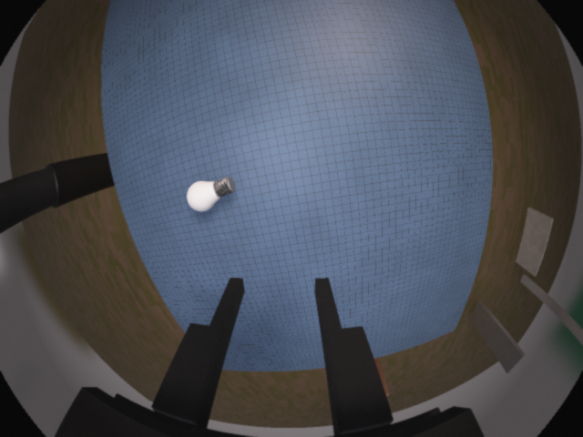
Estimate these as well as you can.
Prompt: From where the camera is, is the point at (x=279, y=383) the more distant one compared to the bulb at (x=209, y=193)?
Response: Yes.

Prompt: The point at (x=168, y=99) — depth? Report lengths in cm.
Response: 17.3 centimetres.

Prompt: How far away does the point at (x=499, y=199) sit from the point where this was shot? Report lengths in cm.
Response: 91.3 centimetres.

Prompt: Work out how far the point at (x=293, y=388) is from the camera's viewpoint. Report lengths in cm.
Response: 165.0 centimetres.

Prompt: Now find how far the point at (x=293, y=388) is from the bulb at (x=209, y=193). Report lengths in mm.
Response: 2350 millimetres.

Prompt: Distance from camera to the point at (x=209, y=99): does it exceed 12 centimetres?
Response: Yes.

